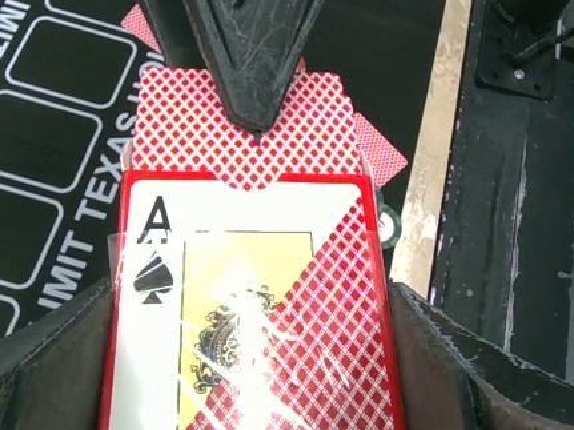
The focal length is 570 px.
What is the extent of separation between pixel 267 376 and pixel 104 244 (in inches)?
13.34

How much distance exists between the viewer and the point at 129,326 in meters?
0.124

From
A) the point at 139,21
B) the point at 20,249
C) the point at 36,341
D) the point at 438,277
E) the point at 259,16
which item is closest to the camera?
the point at 36,341

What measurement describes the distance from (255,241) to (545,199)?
415 millimetres

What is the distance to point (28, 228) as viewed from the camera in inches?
16.90

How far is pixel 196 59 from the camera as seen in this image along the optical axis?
18.6 centimetres

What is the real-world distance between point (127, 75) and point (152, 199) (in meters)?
0.375

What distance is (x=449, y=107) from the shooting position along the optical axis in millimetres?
510

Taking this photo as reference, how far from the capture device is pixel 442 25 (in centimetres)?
54.1

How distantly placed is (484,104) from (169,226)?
0.441 m

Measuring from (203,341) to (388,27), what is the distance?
0.471m

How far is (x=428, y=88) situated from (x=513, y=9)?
112 millimetres

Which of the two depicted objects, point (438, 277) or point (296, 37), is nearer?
point (296, 37)

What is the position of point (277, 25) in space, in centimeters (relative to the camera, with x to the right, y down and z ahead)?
(-0.3, -5.3, 15.8)

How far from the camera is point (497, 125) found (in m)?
0.505

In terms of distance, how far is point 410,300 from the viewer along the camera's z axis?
4.96 inches

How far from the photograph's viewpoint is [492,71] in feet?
1.697

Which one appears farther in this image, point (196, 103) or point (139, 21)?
point (139, 21)

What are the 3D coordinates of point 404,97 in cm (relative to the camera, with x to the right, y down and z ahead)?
(10.5, -10.5, 50.9)

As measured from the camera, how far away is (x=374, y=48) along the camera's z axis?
52.3 cm

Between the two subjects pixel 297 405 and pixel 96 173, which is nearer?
pixel 297 405

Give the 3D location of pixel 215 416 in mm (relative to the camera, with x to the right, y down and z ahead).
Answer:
(-15, 40, 116)

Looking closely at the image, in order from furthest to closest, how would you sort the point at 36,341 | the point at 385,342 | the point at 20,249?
the point at 20,249 → the point at 385,342 → the point at 36,341
